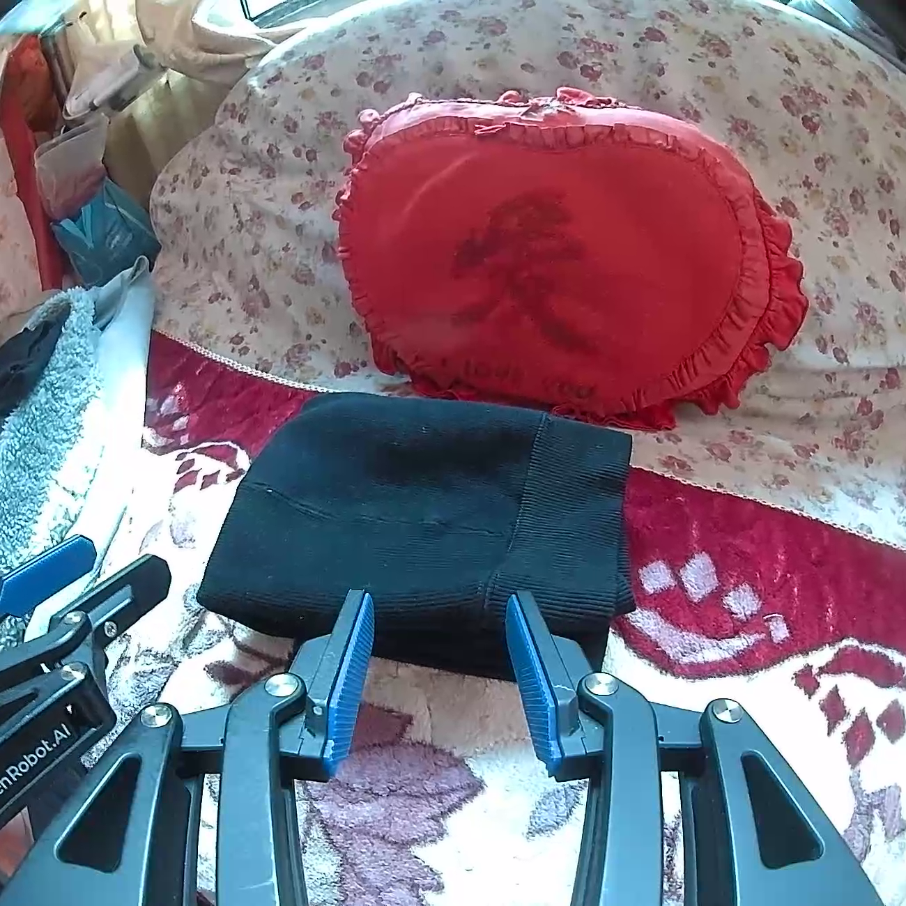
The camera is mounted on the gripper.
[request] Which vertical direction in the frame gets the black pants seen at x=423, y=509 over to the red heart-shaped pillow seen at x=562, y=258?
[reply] up
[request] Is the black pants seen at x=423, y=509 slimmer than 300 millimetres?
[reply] yes
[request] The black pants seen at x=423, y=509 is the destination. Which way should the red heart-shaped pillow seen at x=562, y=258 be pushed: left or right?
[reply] left
